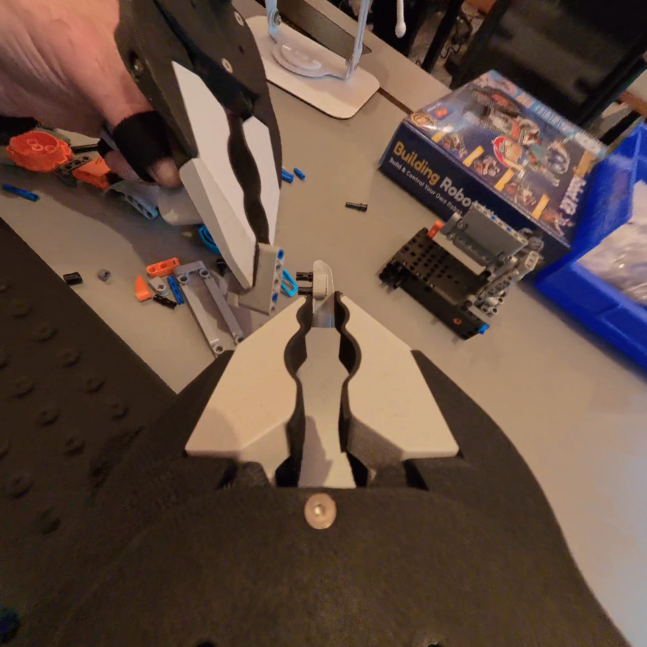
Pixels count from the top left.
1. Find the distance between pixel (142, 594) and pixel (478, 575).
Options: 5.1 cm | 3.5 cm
5.1 cm
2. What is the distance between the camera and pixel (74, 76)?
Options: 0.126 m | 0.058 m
0.126 m
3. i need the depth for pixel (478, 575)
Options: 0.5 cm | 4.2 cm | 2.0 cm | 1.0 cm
4.2 cm
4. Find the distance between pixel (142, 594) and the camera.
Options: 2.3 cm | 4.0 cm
4.0 cm
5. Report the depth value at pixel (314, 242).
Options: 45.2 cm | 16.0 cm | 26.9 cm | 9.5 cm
26.9 cm
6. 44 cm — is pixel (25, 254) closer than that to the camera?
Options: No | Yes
Yes
